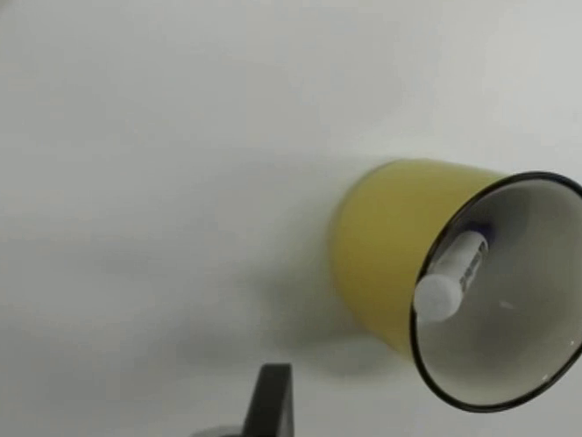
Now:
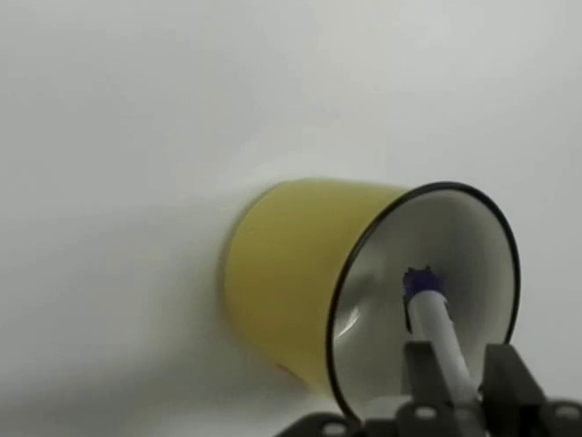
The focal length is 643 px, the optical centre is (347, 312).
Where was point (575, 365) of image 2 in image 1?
out of view
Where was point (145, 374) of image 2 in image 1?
[253, 298]
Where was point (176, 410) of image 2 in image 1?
[272, 339]
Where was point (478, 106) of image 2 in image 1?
out of view
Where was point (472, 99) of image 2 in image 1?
out of view
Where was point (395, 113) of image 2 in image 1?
[527, 113]
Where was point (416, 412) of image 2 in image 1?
on the gripper
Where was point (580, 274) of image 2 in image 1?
out of view
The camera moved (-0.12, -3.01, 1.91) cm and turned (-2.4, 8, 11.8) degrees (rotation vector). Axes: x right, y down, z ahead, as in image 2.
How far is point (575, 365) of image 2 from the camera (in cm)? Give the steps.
Same point in image 1: out of view, so can't triangulate
Depth ≈ 46.7 cm
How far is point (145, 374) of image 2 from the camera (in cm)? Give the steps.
Same point in image 1: (253, 298)
Lens distortion: small
Corrected for the turn = (253, 298) rotated by (2.4, -8, -11.8) degrees = (155, 300)
Shift in y = 300 - 374 = -74 px
Pixels from centre = 300 - 312 = -12 px
Depth = (focal length * move down - pixels from centre * move ahead) / shift = (643 * (-3.01) - (-12) * 1.91) / (-74) = (-1935.43 - (-22.92)) / (-74) = -1912.51 / (-74) = 25.8 cm
